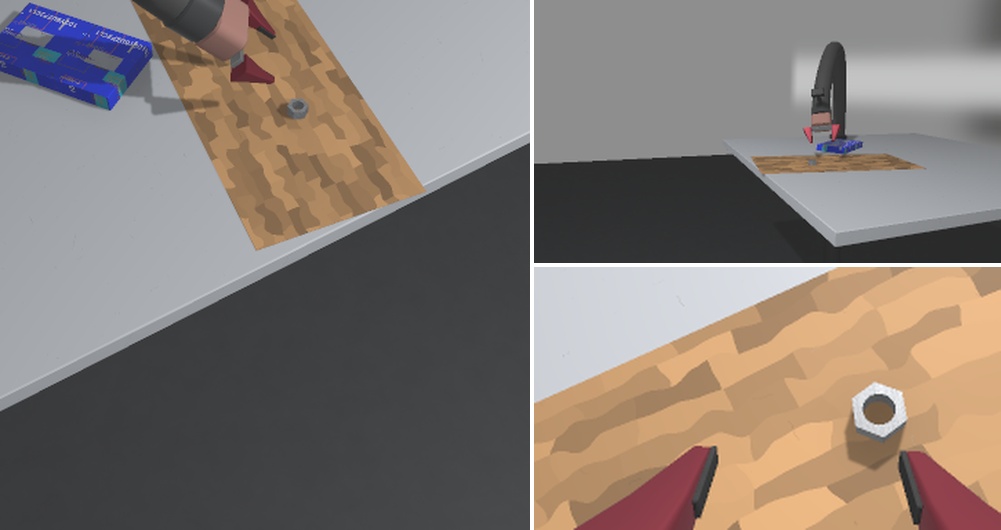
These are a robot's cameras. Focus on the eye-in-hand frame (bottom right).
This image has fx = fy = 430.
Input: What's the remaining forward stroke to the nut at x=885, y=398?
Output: Approximately 7.1 cm.
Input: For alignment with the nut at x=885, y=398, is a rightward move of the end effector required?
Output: Yes.
